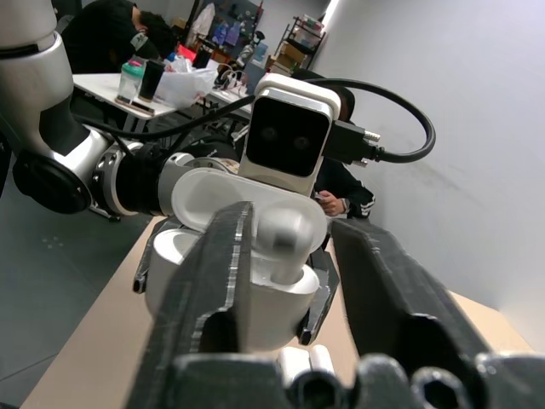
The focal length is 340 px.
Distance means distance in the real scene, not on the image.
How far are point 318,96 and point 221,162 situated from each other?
0.122 meters

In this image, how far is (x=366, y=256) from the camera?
0.073m

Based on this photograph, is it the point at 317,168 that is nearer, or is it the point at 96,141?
the point at 317,168

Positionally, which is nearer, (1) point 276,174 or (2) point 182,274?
(2) point 182,274

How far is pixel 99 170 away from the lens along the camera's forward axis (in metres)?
0.288

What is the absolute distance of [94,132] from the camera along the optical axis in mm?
296

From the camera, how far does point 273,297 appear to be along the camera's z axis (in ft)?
0.374

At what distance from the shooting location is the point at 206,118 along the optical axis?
0.883 ft

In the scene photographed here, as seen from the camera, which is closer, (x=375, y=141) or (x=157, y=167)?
(x=375, y=141)

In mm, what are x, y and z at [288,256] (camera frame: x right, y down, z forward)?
(7, 18, 112)

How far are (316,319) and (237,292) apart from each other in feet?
0.271

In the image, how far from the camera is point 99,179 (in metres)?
0.288

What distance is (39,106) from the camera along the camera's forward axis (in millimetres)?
241

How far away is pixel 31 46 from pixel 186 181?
169mm

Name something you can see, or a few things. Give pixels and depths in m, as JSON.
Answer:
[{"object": "earbuds", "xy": [290, 232], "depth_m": 0.108}]

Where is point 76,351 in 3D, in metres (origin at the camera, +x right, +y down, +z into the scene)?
(-0.147, 0.114, 0.256)

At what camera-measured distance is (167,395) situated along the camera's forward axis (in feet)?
0.150
